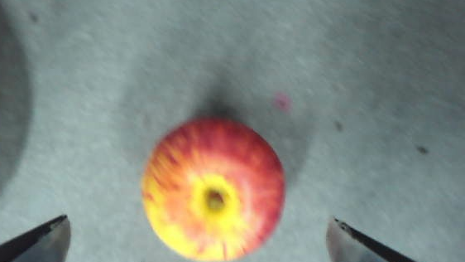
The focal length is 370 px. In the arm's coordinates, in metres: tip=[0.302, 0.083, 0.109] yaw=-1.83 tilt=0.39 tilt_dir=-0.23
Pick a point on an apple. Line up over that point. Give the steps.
Apple: pixel (213, 190)
Spot straight below the gripper: (206, 211)
Offset right in the image ≈ 0.003 m
Offset up in the image ≈ 0.010 m
Image right, in the arm's axes = (cos(yaw), sin(yaw)) = (cos(-1.83), sin(-1.83)) = (-0.256, -0.967)
Image up, in the arm's axes = (-sin(yaw), cos(yaw)) = (0.967, -0.256)
Move = offset right × image right + offset up × image up = 0.003 × (-0.256, -0.967) + 0.010 × (0.967, -0.256) = (0.009, -0.005) m
New position = tip + move = (0.302, 0.083) + (0.009, -0.005) = (0.311, 0.078) m
Distance to move = √(0.009² + (-0.005)²) = 0.010 m
Lined up already (within 0.02 m)? 0.010 < 0.02, so yes
